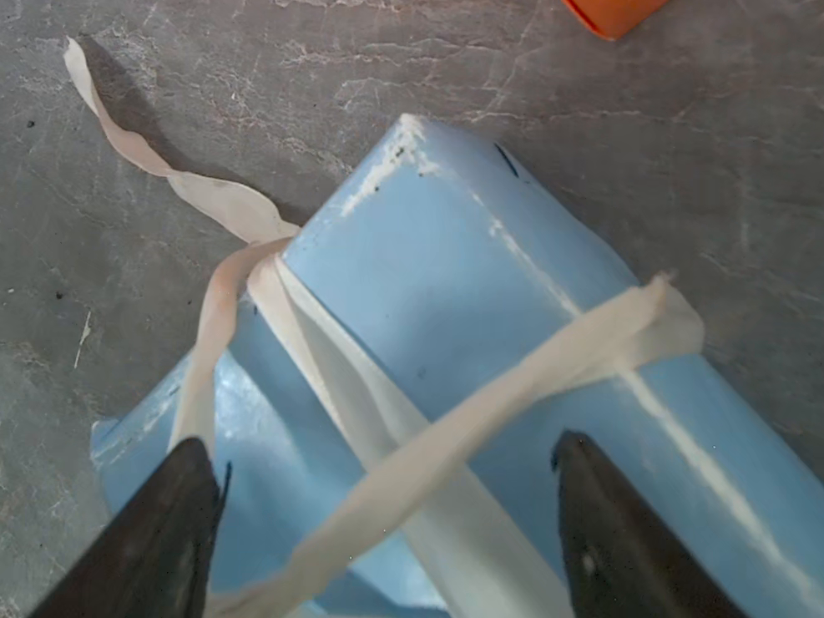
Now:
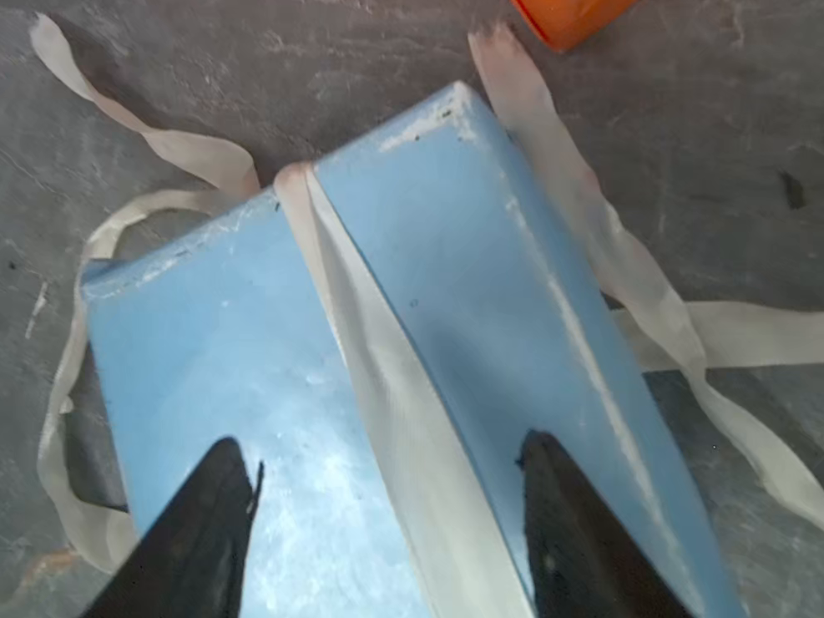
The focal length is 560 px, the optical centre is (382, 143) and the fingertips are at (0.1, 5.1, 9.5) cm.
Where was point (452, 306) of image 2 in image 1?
[464, 368]
